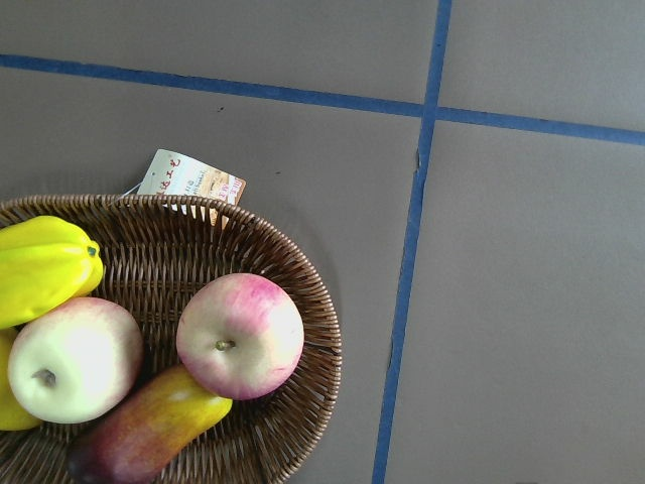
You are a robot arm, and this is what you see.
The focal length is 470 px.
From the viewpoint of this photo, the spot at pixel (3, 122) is 356 millimetres away.
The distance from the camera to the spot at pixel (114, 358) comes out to 305 millimetres.
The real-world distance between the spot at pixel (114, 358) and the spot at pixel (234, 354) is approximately 85 millimetres.
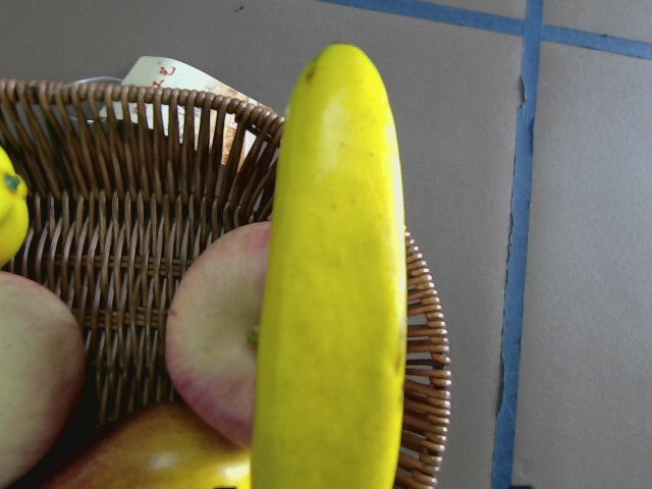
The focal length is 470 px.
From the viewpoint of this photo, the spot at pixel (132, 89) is 186 millimetres away.
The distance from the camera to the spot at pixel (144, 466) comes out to 154 millimetres.
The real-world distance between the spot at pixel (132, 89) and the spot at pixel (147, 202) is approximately 52 millimetres.
